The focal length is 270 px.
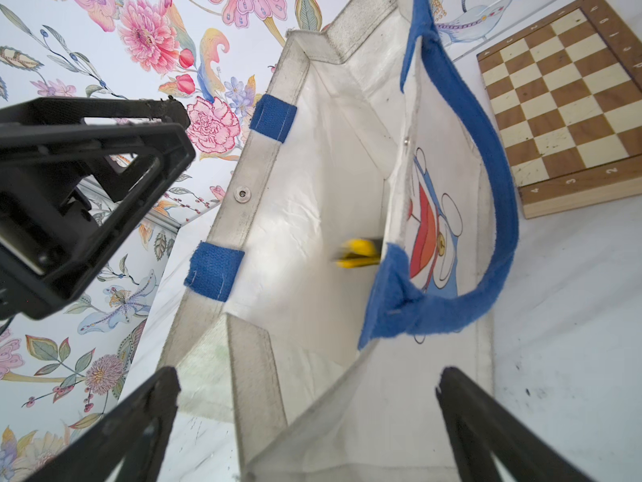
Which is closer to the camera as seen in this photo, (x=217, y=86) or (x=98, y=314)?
(x=217, y=86)

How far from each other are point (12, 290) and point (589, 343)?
1.196 ft

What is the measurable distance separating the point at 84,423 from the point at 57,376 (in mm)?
126

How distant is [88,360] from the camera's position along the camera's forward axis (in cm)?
68.1

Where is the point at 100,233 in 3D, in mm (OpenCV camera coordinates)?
(-94, -3, 109)

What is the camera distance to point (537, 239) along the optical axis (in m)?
0.280

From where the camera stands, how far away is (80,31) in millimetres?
469

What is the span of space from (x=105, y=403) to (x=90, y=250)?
842 mm

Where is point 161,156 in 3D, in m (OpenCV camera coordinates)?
(-0.072, -0.035, 0.116)

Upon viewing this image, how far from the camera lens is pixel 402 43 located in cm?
22.9

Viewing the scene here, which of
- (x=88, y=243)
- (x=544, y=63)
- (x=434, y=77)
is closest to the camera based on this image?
(x=88, y=243)

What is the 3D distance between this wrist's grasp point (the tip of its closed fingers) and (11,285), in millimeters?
118

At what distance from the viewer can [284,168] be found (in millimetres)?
259

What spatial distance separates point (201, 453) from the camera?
0.427 metres

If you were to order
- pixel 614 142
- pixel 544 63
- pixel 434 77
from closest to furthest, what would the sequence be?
pixel 434 77, pixel 614 142, pixel 544 63

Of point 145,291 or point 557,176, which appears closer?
point 557,176

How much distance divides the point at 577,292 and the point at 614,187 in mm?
89

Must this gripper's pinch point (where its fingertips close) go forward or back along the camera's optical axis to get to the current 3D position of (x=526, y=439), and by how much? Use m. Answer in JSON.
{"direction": "back", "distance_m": 0.030}

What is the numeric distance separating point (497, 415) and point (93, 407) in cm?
92.8

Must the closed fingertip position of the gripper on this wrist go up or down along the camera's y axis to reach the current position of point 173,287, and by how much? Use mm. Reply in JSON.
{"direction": "down", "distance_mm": 74}

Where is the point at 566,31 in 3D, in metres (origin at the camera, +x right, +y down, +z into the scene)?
(0.279, -0.223, 0.314)

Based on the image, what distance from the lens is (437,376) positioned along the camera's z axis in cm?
19.2

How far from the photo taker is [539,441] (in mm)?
67

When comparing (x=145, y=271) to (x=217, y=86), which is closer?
(x=217, y=86)

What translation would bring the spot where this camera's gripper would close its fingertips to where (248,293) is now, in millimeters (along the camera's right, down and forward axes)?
(-56, -7, 126)

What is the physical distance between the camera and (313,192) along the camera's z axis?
26.7cm

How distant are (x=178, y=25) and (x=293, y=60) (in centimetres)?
36.5
